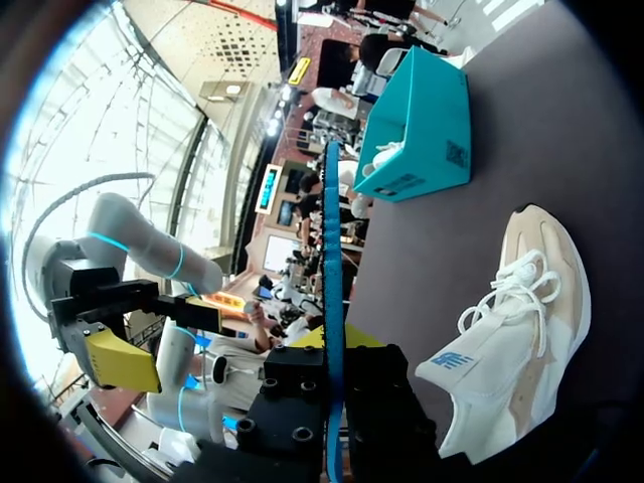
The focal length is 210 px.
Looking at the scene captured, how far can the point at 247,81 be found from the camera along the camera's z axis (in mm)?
4854

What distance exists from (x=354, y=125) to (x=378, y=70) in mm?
2844

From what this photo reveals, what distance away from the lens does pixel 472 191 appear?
30.1 centimetres

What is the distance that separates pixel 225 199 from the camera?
6587 mm

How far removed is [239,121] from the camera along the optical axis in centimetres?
557.5

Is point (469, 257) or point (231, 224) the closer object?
point (469, 257)

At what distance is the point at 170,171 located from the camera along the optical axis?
455.2cm

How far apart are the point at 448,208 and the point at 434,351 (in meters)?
0.27

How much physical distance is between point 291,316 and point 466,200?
3.10 meters

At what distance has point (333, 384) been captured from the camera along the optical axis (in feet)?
0.24

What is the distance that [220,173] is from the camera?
6.16 meters

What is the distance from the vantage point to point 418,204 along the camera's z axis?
49.4 cm

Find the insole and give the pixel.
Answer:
(332, 252)

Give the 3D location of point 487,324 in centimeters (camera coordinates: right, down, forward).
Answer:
(10.8, 5.5, 11.6)

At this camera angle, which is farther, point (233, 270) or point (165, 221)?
point (233, 270)

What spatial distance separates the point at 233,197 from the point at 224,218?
837 mm

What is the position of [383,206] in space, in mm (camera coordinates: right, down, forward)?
(172, -148, 751)

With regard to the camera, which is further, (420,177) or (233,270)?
(233,270)

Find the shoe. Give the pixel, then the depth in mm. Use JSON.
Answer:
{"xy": [503, 341], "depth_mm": 91}
